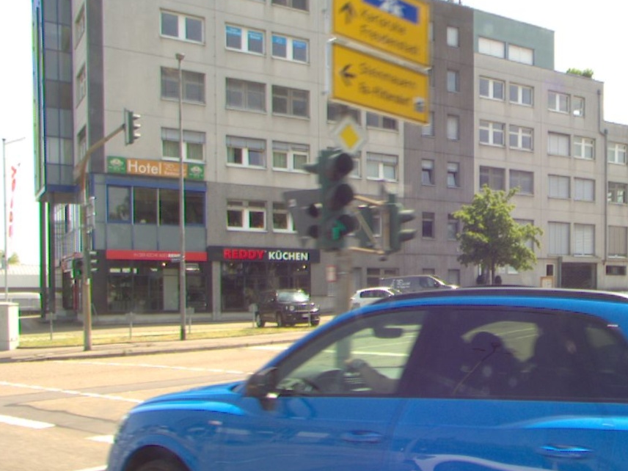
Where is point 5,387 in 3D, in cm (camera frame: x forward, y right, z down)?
(1539, -587, 290)

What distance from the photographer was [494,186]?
49.6 metres

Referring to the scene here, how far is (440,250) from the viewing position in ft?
155

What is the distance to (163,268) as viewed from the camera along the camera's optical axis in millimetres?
42187

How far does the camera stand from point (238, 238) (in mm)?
42111

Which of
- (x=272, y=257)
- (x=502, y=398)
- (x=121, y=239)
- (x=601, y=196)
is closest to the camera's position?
(x=502, y=398)

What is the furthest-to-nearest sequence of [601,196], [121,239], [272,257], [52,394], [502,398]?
[601,196] > [272,257] > [121,239] > [52,394] > [502,398]

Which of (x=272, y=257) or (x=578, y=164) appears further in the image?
(x=578, y=164)

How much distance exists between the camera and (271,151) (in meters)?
43.2

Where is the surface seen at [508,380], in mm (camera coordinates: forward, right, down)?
(3358, 936, 670)

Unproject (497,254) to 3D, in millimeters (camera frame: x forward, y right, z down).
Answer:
(41248, 10763, 1014)

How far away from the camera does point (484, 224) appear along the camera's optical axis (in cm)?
4144

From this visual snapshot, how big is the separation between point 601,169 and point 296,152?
25.2 meters

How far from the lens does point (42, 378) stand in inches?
668

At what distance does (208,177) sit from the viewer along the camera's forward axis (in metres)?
41.7

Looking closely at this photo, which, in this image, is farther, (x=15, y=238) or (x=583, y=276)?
(x=583, y=276)

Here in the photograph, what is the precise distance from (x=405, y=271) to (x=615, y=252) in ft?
64.4

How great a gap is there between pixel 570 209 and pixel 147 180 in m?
29.9

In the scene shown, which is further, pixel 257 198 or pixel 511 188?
pixel 511 188

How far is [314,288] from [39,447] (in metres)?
35.0

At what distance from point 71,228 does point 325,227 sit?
135 ft

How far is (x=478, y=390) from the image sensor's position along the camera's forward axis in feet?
9.28

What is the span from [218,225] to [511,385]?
38908 mm
